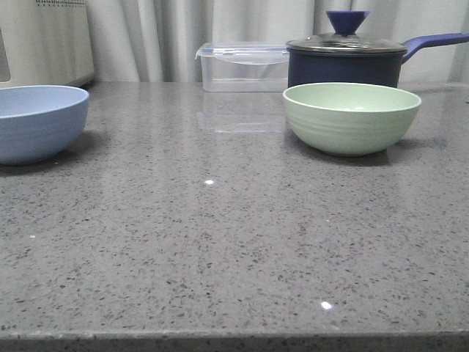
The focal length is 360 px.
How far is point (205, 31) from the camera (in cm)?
81.2
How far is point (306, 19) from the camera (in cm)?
70.9
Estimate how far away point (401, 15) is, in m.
0.77
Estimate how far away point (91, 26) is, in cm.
69.9
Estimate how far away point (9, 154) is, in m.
0.31
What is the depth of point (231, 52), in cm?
62.0
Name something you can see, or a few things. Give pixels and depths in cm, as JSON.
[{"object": "glass pot lid", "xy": [345, 23], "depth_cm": 50.4}, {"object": "grey curtain", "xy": [125, 33], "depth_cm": 72.1}]
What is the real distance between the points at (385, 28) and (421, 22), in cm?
7.4
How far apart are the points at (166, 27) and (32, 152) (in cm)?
57.6
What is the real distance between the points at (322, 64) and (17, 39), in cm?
41.0
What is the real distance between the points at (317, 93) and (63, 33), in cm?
40.8
